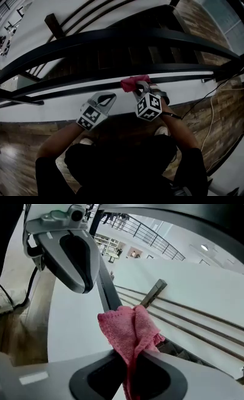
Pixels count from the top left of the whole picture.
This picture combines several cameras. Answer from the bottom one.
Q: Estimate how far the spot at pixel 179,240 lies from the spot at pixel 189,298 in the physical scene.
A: 19 feet
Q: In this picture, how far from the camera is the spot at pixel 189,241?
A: 15 feet
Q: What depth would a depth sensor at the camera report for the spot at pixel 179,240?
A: 15 feet
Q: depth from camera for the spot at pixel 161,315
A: 5 feet
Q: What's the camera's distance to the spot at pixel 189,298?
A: 4 feet
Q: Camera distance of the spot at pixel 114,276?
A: 11 feet
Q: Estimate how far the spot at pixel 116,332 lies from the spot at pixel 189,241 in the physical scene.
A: 25 feet
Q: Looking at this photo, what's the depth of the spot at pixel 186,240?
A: 15 feet
